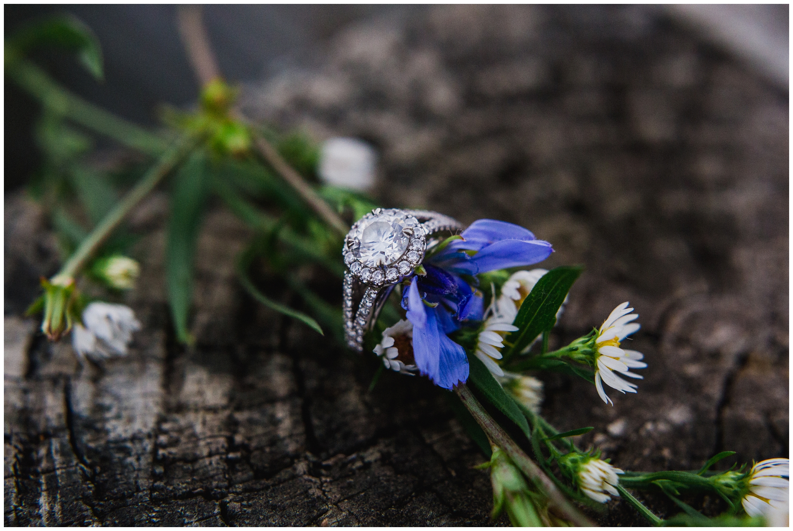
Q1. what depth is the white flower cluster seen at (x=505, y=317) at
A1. about 0.078 m

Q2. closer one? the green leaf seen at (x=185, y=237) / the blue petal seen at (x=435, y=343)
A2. the blue petal

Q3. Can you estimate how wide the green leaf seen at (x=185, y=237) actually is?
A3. about 0.005 m

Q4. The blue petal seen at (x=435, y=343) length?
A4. about 0.013 m

